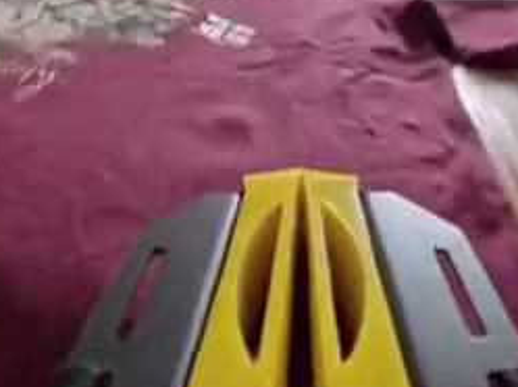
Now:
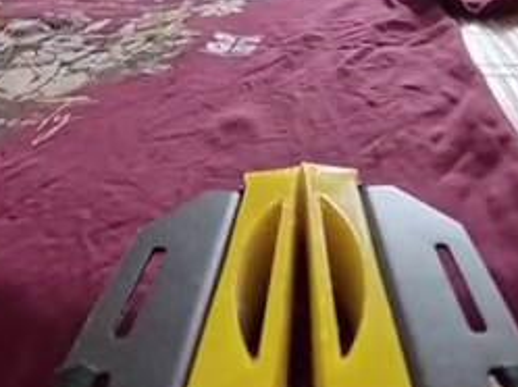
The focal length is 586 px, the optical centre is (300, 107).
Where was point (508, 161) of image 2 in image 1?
[509, 232]
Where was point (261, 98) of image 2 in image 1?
[256, 100]
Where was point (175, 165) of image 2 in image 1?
[169, 157]
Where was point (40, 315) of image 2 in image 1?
[25, 313]
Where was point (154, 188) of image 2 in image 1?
[147, 179]
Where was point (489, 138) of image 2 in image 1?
[491, 204]
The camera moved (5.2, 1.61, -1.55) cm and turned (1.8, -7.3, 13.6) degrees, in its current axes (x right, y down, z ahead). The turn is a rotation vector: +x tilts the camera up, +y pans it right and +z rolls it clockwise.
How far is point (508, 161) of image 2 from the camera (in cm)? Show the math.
Match in image 1: (509, 232)
Lens distortion: too large to triangulate
Depth ≈ 29.0 cm
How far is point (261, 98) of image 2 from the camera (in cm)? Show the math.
Match in image 1: (256, 100)
Lens distortion: small
With the camera's turn undone = (256, 100) rotated by (-1.8, 7.3, -13.6) degrees = (332, 120)
Disparity in x = 332 − 261 = 71 px
Pixels from centre = 332 − 300 = 32 px
Depth = (focal length × move right − pixels from centre × move ahead) / disparity = (586 × 5.2 − 32 × (-1.55)) / 71 = (3047.2 − (-49.6)) / 71 = 3096.8 / 71 = 43.6 cm
